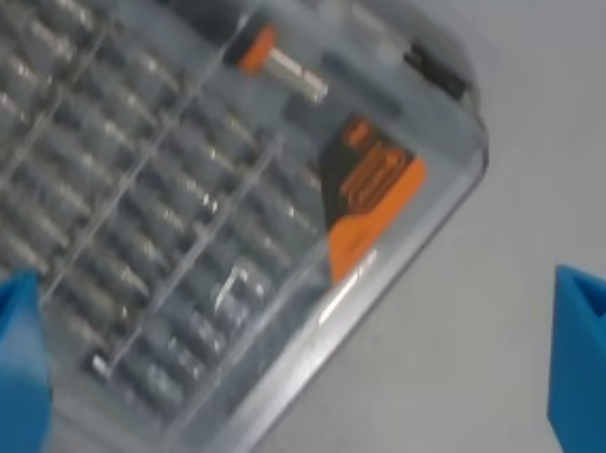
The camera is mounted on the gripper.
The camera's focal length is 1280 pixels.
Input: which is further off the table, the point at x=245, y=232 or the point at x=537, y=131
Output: point at x=245, y=232
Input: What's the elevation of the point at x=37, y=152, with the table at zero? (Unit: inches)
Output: 0.8
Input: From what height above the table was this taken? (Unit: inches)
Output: 13.0
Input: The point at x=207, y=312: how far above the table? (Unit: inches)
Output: 0.8
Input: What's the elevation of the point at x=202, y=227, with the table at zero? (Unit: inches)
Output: 0.8
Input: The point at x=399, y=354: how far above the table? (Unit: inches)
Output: 0.0
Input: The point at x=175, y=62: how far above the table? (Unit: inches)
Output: 0.7
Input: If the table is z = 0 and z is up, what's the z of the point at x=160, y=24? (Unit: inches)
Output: 0.7
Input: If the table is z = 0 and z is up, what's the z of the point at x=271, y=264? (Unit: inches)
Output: 0.9
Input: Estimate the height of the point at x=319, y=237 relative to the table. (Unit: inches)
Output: 0.9
